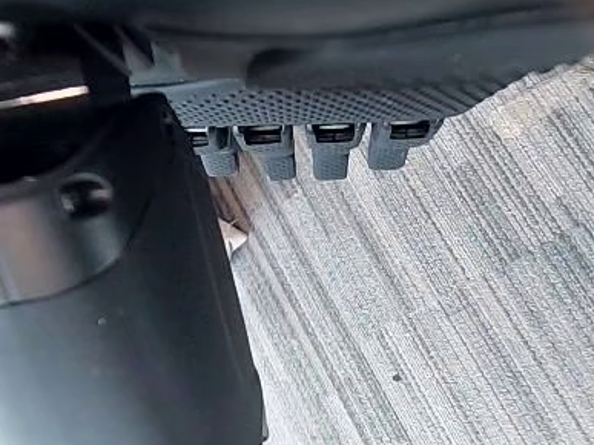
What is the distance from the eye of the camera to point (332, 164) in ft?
0.469

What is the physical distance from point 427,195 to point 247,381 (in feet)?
1.995

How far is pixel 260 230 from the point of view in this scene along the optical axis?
782 millimetres

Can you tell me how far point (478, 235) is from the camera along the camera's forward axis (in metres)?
0.618

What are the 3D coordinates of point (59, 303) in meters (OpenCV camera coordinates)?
(-0.025, 0.009, 0.048)

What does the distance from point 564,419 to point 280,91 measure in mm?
653

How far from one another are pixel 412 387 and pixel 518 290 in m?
0.200

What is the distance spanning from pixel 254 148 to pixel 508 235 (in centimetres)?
55.5

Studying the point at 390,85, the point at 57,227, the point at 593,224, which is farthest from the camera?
the point at 593,224

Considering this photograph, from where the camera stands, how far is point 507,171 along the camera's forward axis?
0.604 m

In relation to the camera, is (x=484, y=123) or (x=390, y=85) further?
(x=484, y=123)

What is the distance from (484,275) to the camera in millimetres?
614

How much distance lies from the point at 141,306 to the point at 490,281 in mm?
624

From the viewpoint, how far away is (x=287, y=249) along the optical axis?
755 millimetres

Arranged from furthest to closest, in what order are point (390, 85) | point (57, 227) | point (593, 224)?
point (593, 224) > point (390, 85) > point (57, 227)

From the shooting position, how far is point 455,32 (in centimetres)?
5.5

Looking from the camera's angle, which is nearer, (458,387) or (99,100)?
(99,100)

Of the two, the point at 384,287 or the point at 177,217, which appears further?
the point at 384,287

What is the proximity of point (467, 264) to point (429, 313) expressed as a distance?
0.284ft

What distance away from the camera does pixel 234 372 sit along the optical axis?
0.069 m

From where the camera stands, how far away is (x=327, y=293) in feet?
2.364

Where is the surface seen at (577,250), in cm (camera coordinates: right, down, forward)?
(33.8, 3.5, 56.6)

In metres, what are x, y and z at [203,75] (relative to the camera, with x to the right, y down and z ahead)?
(-0.013, -0.020, 0.064)
